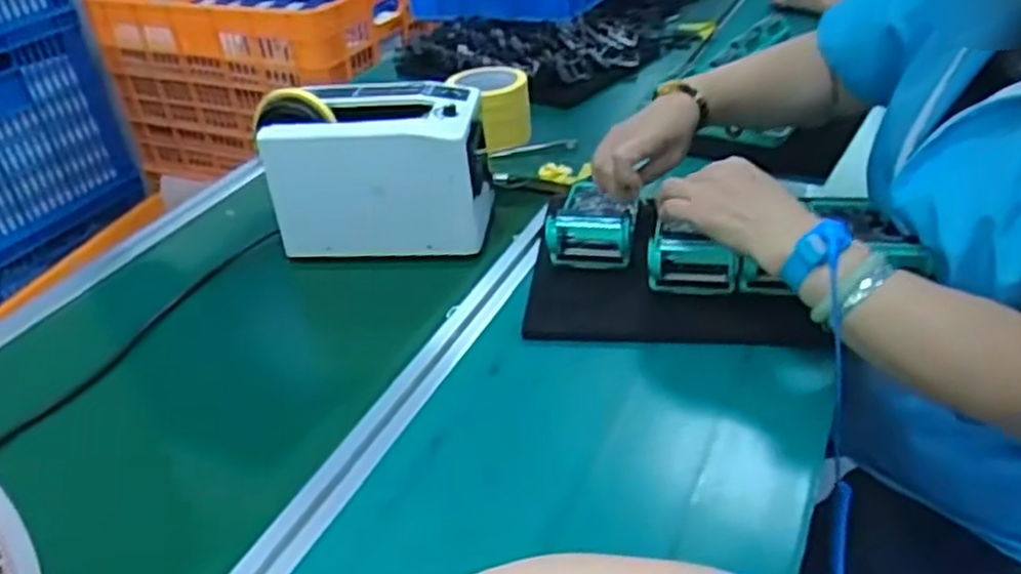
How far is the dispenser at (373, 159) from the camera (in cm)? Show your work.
Opposite edges: (264, 170), (488, 170)
Actual size ≈ 24.4 cm
Apparent size = 488 - 264 = 224 px
Focal length ≈ 800 px
Distance = focal length × actual size / apparent size = 800 × 24.4 / 224 = 87.1 cm
